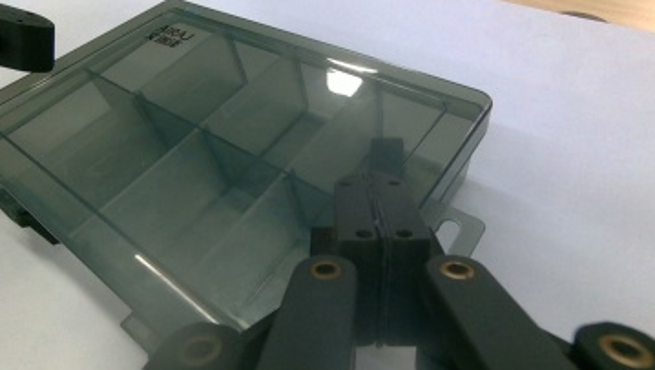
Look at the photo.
Query: Along the viewing direction, how far away is the point at 447,132 in inches?
Result: 5.6
Query: Along the viewing direction, how far away is the point at 20,219 in inches?
Result: 6.6
Query: Along the viewing direction, how far away is the point at 17,97 in inches?
Result: 7.5
Query: Along the viewing direction, how far away is the point at 227,20 in inches?
Result: 8.4
Query: Along the viewing direction, how far away is the point at 526,108 in inches?
Result: 8.1
Query: Along the viewing direction, how far away is the point at 603,79 in inches?
Result: 8.3
Query: What's the depth of the point at 440,354 in this frame in inches?
Result: 2.4
